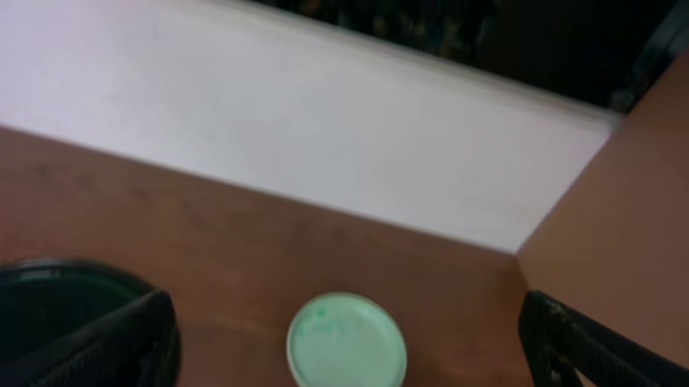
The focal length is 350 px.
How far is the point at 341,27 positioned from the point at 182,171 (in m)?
0.480

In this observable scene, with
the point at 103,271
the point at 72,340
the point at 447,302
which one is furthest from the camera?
the point at 447,302

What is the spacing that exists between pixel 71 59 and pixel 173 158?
10.23 inches

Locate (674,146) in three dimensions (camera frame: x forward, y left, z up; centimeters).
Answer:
(57.4, -55.2, 7.5)

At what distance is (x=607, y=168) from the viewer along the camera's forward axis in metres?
0.692

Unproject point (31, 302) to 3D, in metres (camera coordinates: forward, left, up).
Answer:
(0.489, 0.438, -0.157)

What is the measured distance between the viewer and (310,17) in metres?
0.620

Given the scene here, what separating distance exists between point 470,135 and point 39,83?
34.99 inches

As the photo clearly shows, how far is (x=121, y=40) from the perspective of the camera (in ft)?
2.124

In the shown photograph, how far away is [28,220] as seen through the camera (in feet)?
1.969

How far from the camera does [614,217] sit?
647 millimetres

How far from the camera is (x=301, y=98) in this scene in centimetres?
69.4

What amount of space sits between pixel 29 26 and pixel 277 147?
50.0 cm

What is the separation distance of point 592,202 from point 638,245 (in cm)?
14.1

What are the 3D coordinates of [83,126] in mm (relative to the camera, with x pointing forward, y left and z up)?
(752, 561, 143)

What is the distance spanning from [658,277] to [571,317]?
2.120 ft

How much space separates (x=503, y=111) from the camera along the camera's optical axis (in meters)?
0.690

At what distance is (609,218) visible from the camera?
65.4 centimetres

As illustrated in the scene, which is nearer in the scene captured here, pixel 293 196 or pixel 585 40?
pixel 585 40

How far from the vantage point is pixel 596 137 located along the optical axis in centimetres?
71.3

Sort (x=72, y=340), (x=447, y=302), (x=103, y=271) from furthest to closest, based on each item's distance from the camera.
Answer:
(x=447, y=302) → (x=103, y=271) → (x=72, y=340)

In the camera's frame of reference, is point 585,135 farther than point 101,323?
Yes

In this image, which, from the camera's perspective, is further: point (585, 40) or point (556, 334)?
point (585, 40)
